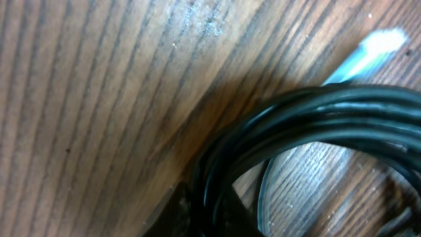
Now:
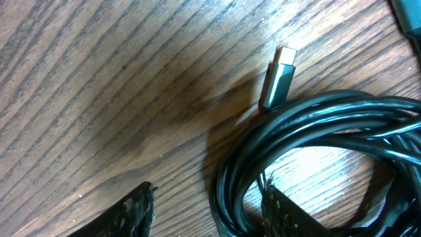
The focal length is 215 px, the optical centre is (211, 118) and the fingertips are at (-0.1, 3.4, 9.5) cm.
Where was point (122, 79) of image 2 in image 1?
[71, 163]
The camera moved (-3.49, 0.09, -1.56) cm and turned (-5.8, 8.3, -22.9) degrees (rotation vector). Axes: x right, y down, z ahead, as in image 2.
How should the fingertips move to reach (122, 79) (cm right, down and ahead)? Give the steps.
Match in image 1: (71, 163)
Lens distortion: small
With the camera's turn undone = (71, 163) rotated by (5.8, -8.3, 22.9) degrees = (20, 74)
Shift in x = 20 − 122 = -102 px
Pixels from centre = 20 − 211 = -191 px
Depth = (focal length × move right − pixels from centre × move ahead) / shift = (215 × (-3.49) − (-191) × (-1.56)) / (-102) = (-750.35 − 297.96) / (-102) = -1048.31 / (-102) = 10.3 cm
Right of the camera = (x − centre x) × depth / focal length = (122 − 211) × 10.3 / 215 = -4.3 cm
Down from the camera = (y − centre y) × depth / focal length = (79 − 118) × 10.3 / 215 = -1.9 cm
From the fingertips = (right, down, depth) − fingertips = (-4.3, -1.9, 10.3) − (-0.1, 3.4, 9.5) = (-4.2, -5.3, 0.8) cm
Between the fingers? no
